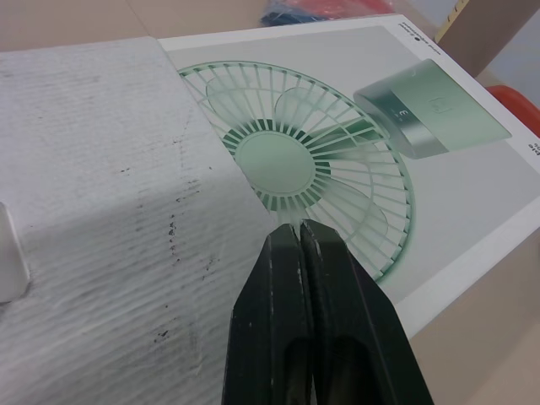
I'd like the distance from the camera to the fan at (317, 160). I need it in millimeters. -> 125 mm
